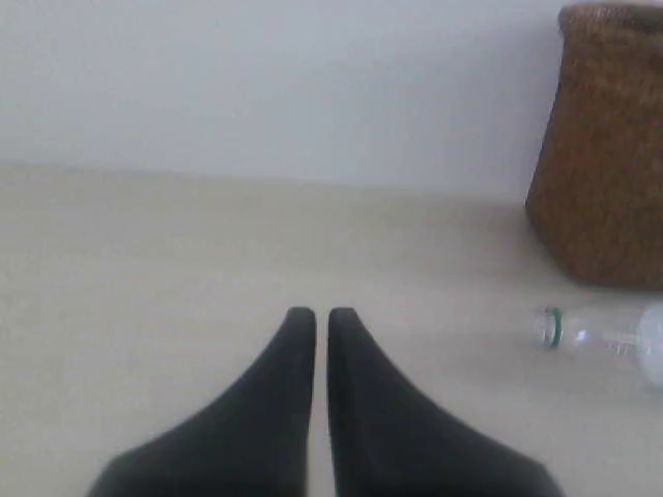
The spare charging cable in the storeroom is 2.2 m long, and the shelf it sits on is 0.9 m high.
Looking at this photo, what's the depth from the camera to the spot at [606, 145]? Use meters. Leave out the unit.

0.474

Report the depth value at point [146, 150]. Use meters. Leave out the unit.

0.683

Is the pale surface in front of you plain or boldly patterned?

Mostly plain

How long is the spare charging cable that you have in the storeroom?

The spare charging cable is 2.2 m long.

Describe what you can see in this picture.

Two dark gripper fingers reach over a pale surface, with a clear plastic bottle lying on its side at the right near a large brown object, and a plain pale wall behind.

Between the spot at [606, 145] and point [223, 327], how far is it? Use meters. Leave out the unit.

0.382

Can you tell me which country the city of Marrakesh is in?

Morocco

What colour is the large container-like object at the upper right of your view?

It is brown.

